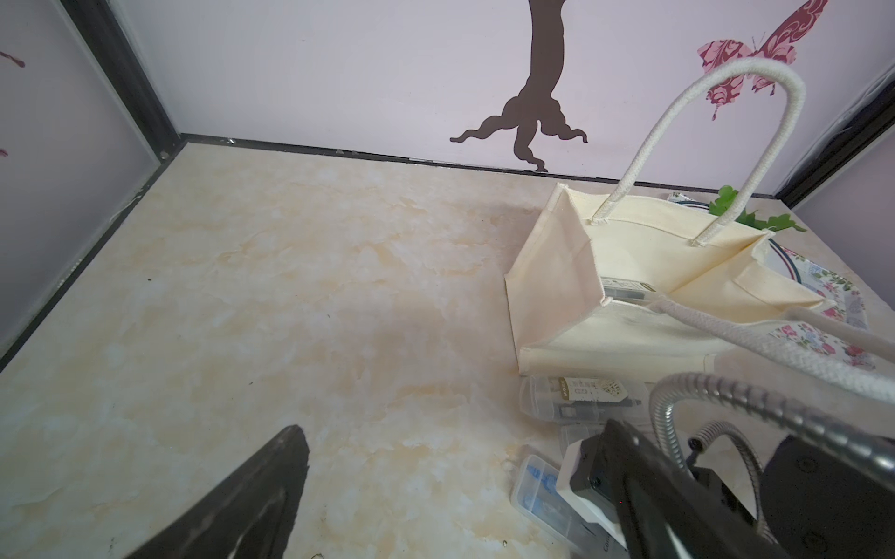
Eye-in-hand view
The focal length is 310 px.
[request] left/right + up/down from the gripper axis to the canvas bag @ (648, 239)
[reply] 21.6 cm to the right, 4.1 cm down.
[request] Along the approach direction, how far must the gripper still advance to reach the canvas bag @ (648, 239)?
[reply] Approx. 25.6 cm.
